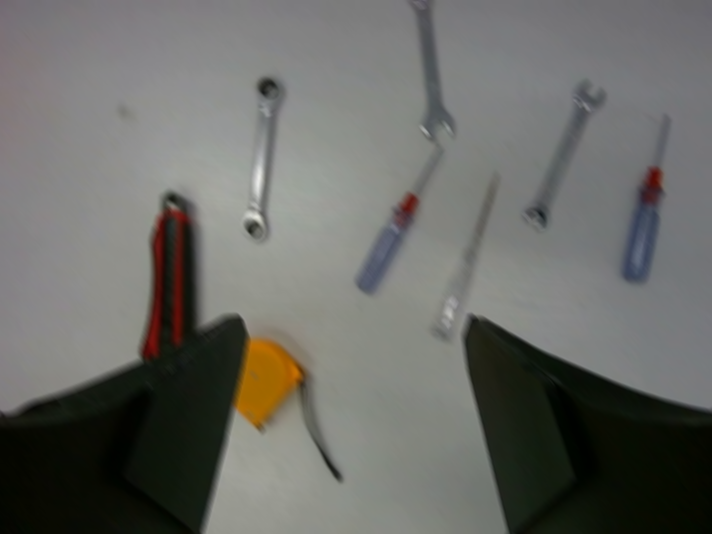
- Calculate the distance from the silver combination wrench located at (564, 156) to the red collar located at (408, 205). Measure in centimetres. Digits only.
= 12.6
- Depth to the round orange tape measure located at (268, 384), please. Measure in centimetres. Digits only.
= 33.1
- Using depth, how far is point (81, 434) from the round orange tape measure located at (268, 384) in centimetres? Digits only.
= 27.8
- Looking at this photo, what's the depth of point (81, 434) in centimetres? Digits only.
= 6.2
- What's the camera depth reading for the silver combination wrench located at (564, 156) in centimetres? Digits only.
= 33.5
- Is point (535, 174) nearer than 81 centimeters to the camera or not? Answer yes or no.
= yes
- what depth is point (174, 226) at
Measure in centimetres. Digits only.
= 35.7
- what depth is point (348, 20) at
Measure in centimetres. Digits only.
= 36.6
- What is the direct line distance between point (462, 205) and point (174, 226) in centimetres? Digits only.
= 23.3
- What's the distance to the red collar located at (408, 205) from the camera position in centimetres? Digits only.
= 33.8
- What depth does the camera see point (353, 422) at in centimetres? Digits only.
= 34.0
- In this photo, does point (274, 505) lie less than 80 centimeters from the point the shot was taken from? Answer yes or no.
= yes
